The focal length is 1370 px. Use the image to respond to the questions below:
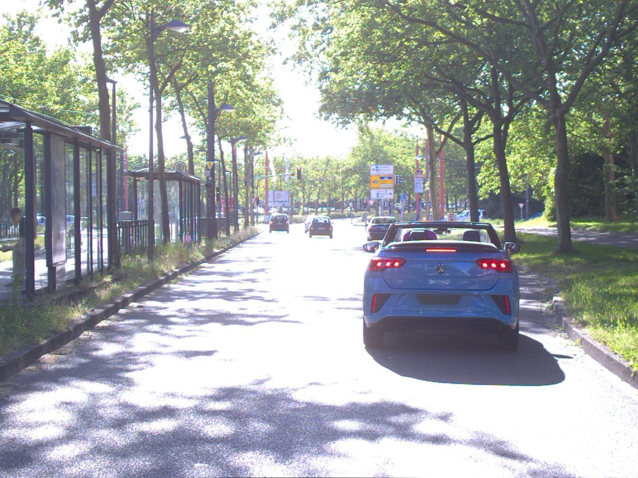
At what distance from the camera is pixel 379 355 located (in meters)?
14.8

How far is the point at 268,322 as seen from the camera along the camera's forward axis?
1907 cm

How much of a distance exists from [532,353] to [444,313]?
1.42 m

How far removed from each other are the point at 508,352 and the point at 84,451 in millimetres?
7567

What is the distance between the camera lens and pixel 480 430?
9.95m

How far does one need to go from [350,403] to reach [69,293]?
342 inches

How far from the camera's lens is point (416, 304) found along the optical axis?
48.0ft

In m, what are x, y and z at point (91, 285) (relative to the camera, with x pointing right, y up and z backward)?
(-3.54, -0.72, -21.21)

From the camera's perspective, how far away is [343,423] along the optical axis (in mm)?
9934

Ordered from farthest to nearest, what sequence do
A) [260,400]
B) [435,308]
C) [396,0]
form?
[396,0] > [435,308] > [260,400]

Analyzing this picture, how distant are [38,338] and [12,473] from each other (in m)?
6.35

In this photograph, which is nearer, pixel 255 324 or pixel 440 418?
pixel 440 418

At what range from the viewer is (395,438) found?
9.35 meters

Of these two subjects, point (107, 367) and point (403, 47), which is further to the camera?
point (403, 47)

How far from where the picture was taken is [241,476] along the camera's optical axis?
7.90 meters

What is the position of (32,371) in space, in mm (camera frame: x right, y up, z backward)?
(-2703, -1247, -12851)

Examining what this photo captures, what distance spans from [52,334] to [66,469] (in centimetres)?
690

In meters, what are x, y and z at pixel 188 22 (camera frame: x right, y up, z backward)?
(-3.87, 6.36, -40.31)

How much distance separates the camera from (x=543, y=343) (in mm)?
16433

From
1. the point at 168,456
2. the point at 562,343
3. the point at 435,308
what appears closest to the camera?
the point at 168,456

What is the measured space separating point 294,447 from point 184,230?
34.1 m

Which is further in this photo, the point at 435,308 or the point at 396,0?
the point at 396,0

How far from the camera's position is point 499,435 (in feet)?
31.3
